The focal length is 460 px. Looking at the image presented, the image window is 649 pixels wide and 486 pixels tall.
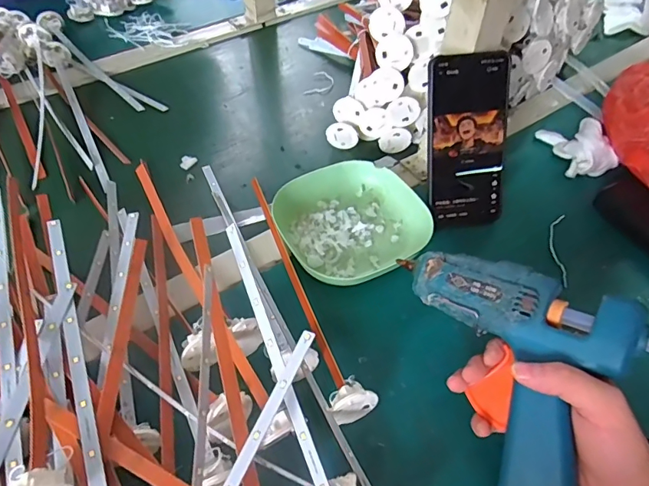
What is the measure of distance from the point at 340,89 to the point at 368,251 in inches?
12.09

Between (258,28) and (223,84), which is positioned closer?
(223,84)

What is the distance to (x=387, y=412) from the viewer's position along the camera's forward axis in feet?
1.169

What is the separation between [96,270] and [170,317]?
9.1cm

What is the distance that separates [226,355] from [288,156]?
0.306m

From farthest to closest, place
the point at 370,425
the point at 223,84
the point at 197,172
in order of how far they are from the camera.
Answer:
the point at 223,84
the point at 197,172
the point at 370,425

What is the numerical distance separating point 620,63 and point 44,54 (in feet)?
2.711

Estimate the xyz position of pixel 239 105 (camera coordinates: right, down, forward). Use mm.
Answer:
(-119, -194, 644)

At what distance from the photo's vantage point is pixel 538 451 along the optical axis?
0.971ft

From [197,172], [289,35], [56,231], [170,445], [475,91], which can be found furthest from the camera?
[289,35]

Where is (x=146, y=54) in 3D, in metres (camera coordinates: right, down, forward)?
(-0.279, -0.295, 0.716)

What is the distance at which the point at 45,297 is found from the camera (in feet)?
1.157

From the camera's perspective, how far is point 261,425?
0.280 m

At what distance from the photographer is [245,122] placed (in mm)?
617

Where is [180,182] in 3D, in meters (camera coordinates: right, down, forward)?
(-0.167, -0.071, 0.531)

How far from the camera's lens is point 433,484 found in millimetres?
325

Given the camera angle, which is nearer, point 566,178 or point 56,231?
point 56,231

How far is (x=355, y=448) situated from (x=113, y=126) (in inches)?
19.54

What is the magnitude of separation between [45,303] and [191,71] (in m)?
0.466

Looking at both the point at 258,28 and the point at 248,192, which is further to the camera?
the point at 258,28

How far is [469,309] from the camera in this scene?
335mm

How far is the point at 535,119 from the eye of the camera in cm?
61.7

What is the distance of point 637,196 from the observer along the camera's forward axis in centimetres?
47.4
